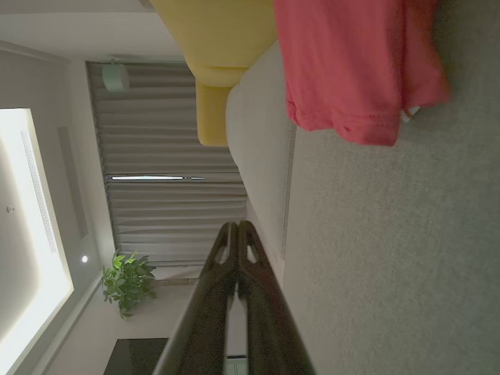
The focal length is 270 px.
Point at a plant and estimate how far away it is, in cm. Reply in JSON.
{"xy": [127, 276], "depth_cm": 348.2}
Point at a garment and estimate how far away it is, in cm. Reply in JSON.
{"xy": [360, 58], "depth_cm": 14.0}
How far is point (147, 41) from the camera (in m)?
2.194
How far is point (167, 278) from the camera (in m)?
3.858
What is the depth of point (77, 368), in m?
2.643
